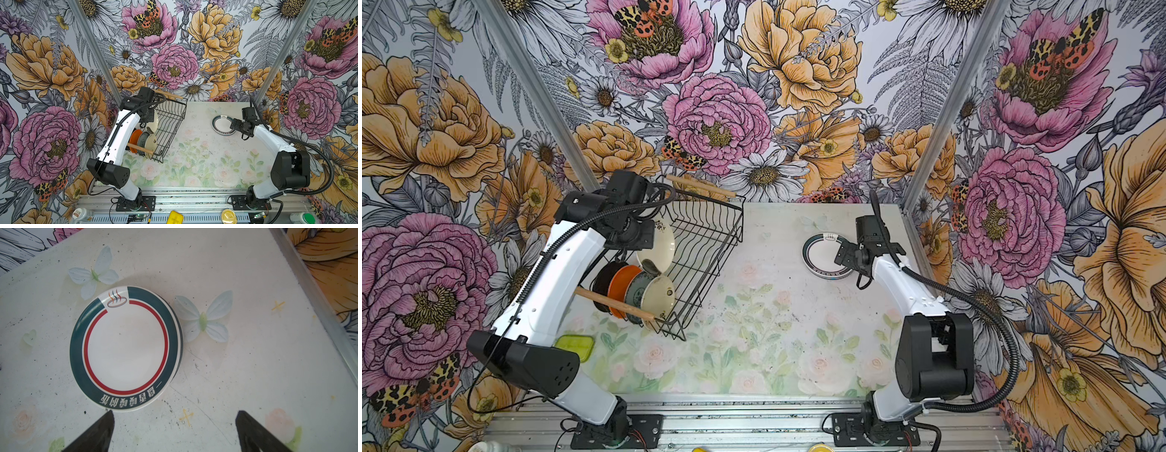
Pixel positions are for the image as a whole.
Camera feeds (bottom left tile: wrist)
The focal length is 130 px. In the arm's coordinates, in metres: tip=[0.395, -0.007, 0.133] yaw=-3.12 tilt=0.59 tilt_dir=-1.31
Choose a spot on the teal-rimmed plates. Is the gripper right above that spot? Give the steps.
Teal-rimmed plates: at (126, 348)
Going straight down, the gripper lands at: (185, 385)
Error right in the image ≈ -0.095 m
Error up in the image ≈ 0.060 m
Image right, in the arm's axes = (cos(yaw), sin(yaw)) = (cos(-3.12), sin(-3.12)) = (-1.000, -0.022)
Image up, in the arm's axes = (-sin(yaw), cos(yaw)) = (0.022, -1.000)
Move = error right × image right + error up × image up = -0.095 × (-1.000, -0.022) + 0.060 × (0.022, -1.000) = (0.096, -0.058) m
New position = tip + move = (0.395, -0.007) + (0.096, -0.058) = (0.491, -0.065) m
Distance to move = √(0.096² + (-0.058)²) = 0.112 m
Lined up (within 0.02 m)? 0.112 ≥ 0.02, so no
